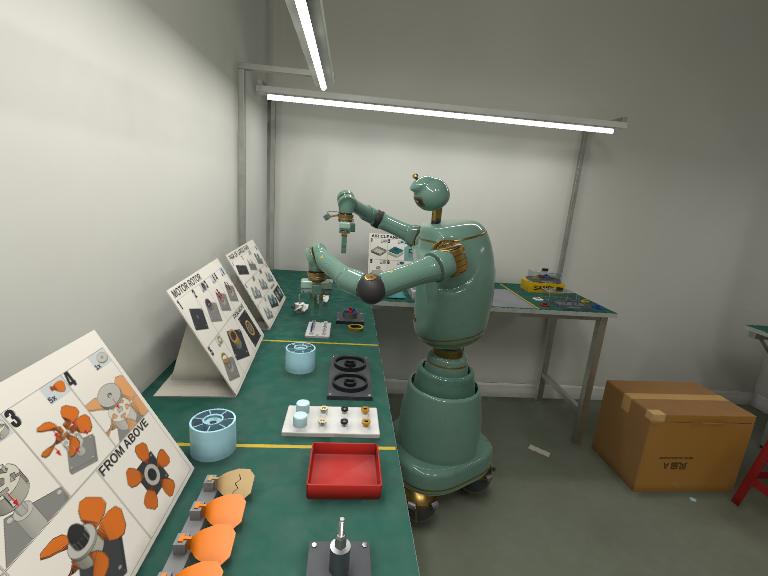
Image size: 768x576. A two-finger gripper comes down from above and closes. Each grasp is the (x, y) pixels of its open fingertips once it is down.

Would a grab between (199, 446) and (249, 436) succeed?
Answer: No

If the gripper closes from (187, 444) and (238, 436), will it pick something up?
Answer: Yes

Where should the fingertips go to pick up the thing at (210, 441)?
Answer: [[187, 437], [237, 429]]

